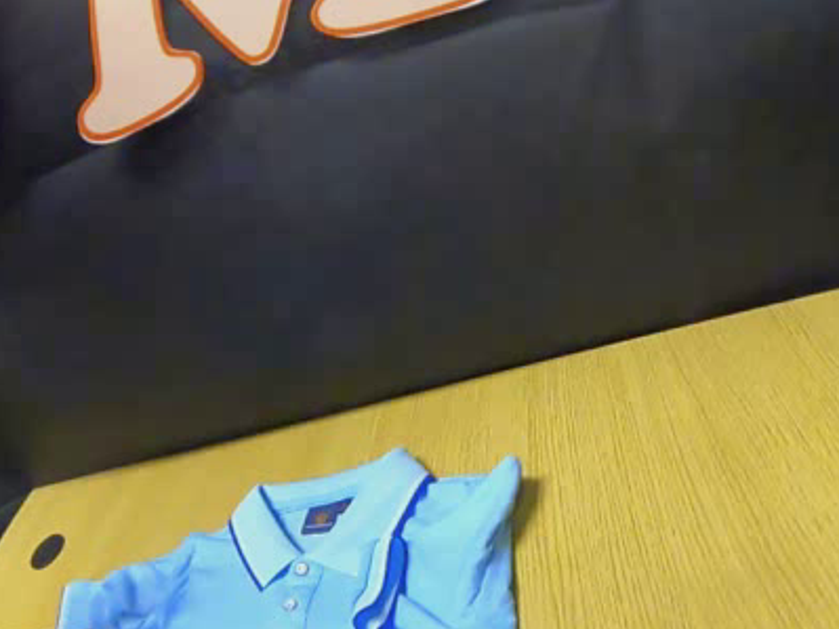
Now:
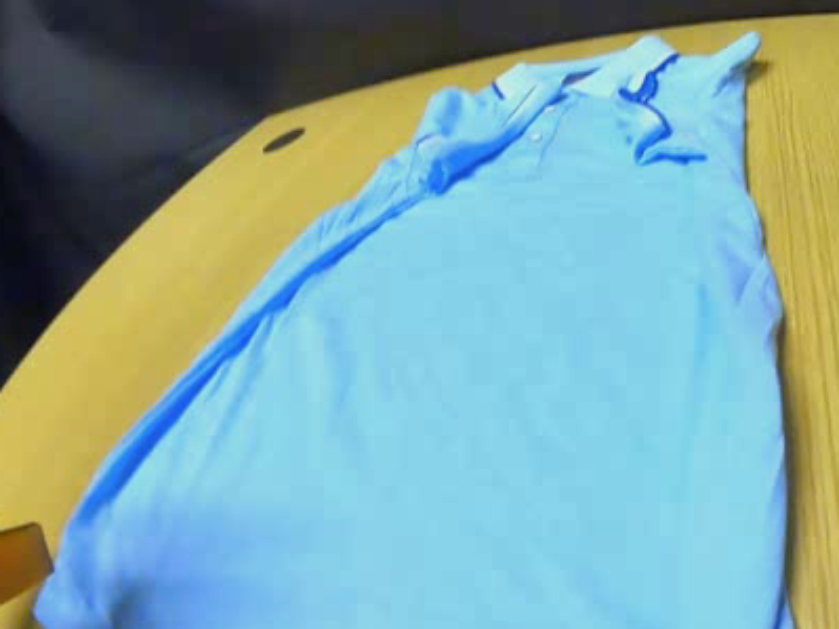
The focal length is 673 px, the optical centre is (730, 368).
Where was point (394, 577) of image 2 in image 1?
out of view
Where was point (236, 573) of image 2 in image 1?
out of view
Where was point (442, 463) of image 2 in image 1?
out of view
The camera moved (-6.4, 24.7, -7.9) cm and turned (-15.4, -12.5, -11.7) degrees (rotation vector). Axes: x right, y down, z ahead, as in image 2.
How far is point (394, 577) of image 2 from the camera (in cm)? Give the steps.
Same point in image 1: out of view, so can't triangulate
Depth by eye: about 21.1 cm
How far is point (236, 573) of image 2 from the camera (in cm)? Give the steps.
Same point in image 1: out of view, so can't triangulate
Depth by eye: about 21.3 cm
